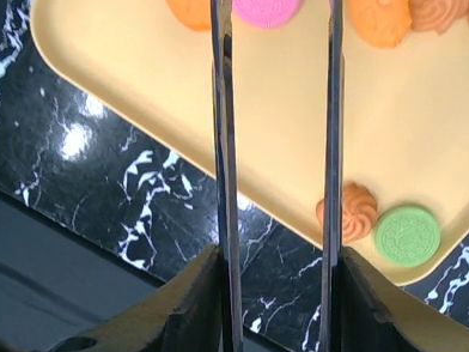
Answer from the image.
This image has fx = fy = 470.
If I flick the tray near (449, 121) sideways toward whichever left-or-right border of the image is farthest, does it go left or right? Left.
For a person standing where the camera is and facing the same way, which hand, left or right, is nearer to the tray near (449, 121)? Right.
